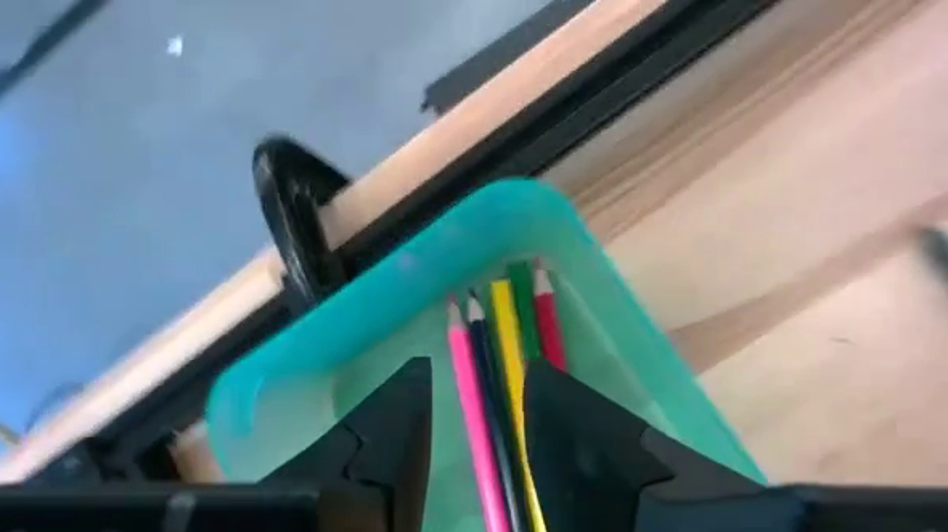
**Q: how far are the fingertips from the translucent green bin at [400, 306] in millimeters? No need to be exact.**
~91 mm.

